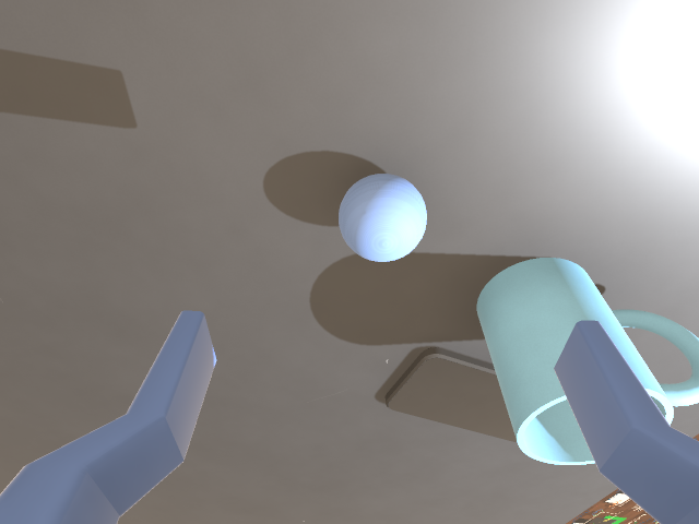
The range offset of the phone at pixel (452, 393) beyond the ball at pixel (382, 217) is 4.9 inches.
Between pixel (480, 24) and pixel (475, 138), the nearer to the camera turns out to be pixel (480, 24).
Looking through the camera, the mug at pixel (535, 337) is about 8.0 inches away.
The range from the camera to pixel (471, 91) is 7.1 inches.
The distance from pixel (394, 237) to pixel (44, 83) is 6.2 inches.
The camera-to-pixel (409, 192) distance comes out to 7.2 inches.
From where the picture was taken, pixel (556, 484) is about 15.9 inches away.
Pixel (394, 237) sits 7.1 inches from the camera.
